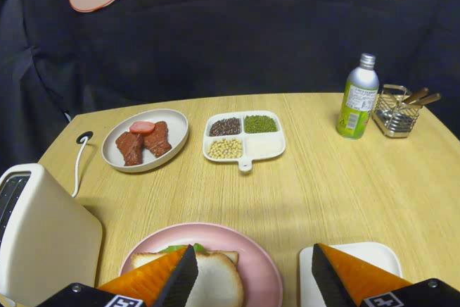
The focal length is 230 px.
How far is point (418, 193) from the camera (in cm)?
34.6
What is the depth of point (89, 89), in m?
0.731
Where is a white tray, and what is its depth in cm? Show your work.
Position in the image: (263, 144)
Edge pixels: (203, 141), (285, 141)
Apparent size = 285 − 203 = 82 px
Real size ≈ 16.6 cm
Depth = focal length × real size / apparent size = 230 × 16.6 / 82 = 46.6 cm
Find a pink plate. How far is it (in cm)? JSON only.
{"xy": [222, 239], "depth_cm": 28.5}
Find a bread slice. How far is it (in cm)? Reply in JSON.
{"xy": [216, 297], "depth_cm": 18.5}
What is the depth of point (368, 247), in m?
0.268
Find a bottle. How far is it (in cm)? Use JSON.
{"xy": [363, 84], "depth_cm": 38.0}
